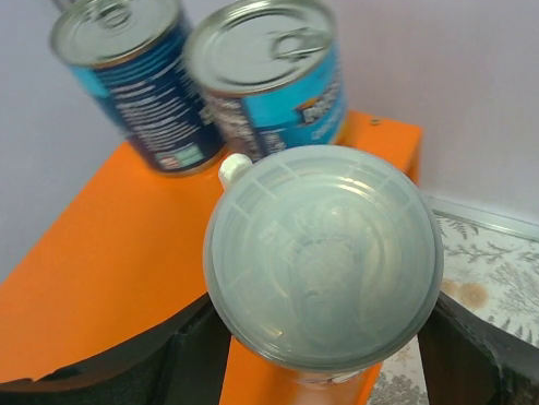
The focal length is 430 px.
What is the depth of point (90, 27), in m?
0.261
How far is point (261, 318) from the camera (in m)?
0.107
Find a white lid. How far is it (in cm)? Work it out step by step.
Position in the image: (324, 262)
Opposite edges: (204, 259), (442, 259)
Span in the image = 442 − 204 = 238 px
True span ≈ 6.2 cm
Depth = focal length × true span / span in the image = 430 × 6.2 / 238 = 11.2 cm
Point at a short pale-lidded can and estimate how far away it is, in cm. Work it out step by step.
Position in the image: (261, 57)
Opposite edges: (201, 90), (338, 60)
Span in the image = √((338 − 201)² + (90 − 60)²) = 140 px
True span ≈ 7.4 cm
Depth = focal length × true span / span in the image = 430 × 7.4 / 140 = 22.7 cm
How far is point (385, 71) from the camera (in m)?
0.522
